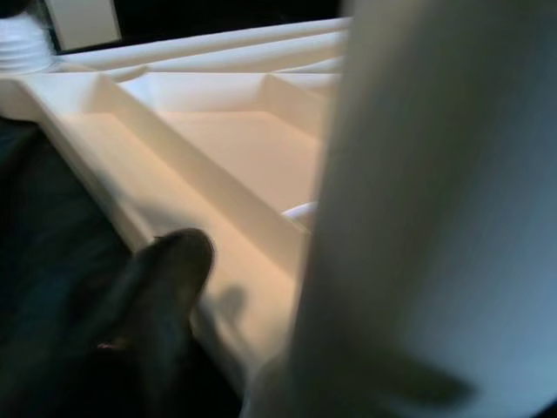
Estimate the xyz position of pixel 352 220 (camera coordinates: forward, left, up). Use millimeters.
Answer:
(74, -16, -3)

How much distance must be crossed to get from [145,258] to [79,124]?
0.214m

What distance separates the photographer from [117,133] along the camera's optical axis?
246 millimetres

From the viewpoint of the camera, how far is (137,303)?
6.7cm

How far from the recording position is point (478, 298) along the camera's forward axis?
0.064 m

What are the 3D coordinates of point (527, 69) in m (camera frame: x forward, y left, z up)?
(0.050, -0.036, 0.019)

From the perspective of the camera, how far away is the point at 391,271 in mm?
70

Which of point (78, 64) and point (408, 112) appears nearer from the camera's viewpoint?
point (408, 112)

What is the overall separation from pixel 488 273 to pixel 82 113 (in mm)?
284

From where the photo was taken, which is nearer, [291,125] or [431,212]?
[431,212]

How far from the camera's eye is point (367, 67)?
64 millimetres

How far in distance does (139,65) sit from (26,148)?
11.3 centimetres

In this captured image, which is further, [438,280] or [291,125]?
[291,125]

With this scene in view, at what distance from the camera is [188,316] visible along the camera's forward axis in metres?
0.078

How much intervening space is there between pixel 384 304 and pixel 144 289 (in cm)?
4.9

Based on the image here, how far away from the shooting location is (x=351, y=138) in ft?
0.230

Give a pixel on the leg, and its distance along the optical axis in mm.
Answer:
(434, 219), 63 mm

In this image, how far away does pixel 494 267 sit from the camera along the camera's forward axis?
6.1 cm
